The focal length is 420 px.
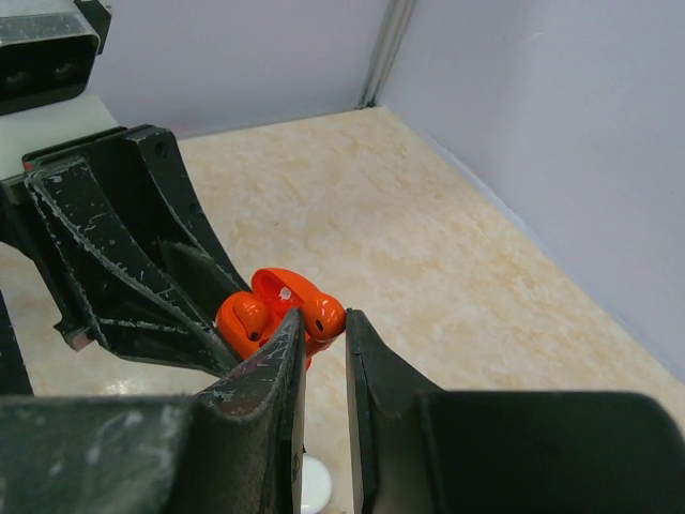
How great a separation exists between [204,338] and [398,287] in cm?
41.0

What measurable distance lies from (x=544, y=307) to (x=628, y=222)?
17.0cm

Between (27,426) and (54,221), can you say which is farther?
(54,221)

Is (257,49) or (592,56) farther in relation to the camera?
(257,49)

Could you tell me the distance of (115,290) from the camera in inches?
7.89

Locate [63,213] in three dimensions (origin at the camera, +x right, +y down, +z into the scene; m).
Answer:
(-0.111, -0.019, 0.165)

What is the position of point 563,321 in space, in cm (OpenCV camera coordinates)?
(32.6, 9.0, 61.4)

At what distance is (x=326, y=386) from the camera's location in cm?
45.6

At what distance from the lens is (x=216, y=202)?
58.5cm

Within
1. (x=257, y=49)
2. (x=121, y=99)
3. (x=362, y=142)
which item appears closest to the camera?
(x=121, y=99)

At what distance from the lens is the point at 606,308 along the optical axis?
653 millimetres

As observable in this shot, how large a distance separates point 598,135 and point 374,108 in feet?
1.396

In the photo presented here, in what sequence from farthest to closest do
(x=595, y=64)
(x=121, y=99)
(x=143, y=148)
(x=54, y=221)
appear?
(x=121, y=99), (x=595, y=64), (x=143, y=148), (x=54, y=221)

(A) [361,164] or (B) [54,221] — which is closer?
(B) [54,221]

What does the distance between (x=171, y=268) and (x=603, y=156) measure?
2.034 feet

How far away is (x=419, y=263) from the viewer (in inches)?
24.08

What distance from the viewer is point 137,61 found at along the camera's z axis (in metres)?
0.596

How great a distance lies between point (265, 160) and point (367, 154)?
0.189 m

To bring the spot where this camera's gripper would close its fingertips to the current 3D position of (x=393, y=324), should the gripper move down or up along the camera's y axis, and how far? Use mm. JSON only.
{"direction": "down", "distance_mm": 61}

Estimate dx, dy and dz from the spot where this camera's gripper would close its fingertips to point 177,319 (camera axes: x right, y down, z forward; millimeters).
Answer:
(-71, 7, 40)

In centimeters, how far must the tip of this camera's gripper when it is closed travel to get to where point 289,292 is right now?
3.5

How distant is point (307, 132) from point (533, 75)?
37.7 cm

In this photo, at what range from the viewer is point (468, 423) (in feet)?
0.107

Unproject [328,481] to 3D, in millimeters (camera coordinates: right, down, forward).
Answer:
(-13, 200, 378)

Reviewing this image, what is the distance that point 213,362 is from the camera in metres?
0.194

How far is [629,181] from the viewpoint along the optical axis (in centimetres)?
58.1

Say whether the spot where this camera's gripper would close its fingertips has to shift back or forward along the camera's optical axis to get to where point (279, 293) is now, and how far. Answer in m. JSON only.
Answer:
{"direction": "forward", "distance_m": 0.033}
